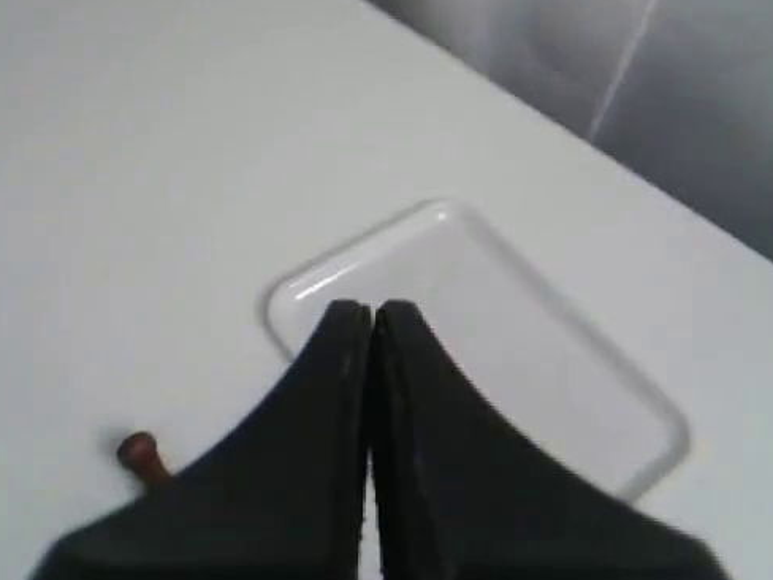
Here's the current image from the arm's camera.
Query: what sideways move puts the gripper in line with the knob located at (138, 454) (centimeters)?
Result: About 13.1 cm left.
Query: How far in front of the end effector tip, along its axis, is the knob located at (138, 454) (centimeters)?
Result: The knob located at (138, 454): 28.4 cm.
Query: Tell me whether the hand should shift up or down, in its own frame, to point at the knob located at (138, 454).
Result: Shift down.
